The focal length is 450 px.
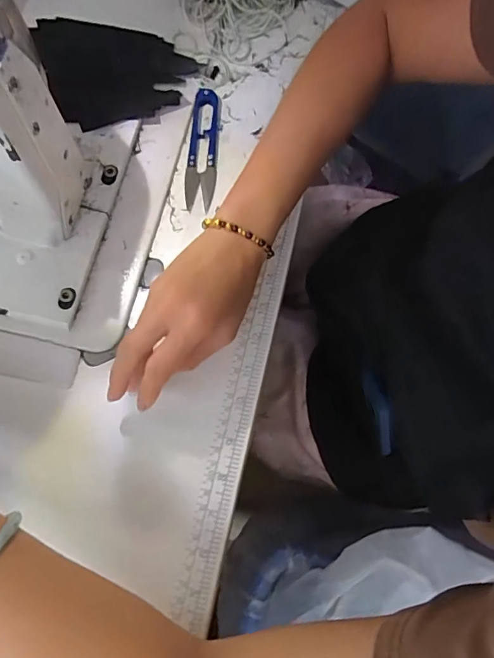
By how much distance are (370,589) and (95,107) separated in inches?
19.37

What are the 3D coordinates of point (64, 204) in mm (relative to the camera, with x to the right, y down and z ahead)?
(-137, -94, 337)

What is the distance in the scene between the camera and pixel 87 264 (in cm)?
36.3

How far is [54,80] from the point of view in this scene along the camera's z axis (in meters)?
0.381

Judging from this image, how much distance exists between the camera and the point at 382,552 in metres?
0.431

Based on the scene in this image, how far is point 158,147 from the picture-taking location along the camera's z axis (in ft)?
1.306

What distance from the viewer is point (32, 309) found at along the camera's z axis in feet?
1.144

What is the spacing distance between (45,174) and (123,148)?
0.340 ft

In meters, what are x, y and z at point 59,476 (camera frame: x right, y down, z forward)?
(-0.141, 0.111, 0.337)

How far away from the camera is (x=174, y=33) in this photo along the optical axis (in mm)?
423

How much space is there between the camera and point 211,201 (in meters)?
0.386

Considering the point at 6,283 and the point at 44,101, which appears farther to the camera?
the point at 6,283

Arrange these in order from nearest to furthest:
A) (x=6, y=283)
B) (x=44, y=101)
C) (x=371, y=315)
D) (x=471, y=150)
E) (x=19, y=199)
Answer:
(x=44, y=101) → (x=19, y=199) → (x=6, y=283) → (x=371, y=315) → (x=471, y=150)

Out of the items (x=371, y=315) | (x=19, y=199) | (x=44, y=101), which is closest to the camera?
(x=44, y=101)

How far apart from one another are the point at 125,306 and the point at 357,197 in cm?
36.9

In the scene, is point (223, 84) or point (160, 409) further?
point (223, 84)

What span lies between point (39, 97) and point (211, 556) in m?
0.316

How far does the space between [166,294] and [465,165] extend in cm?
73.8

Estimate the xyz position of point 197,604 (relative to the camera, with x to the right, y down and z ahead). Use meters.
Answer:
(-0.033, 0.186, 0.304)

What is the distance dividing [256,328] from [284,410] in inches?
7.56

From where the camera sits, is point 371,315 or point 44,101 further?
point 371,315

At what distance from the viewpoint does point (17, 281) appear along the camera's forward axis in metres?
0.351

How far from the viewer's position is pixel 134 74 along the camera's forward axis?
15.92 inches
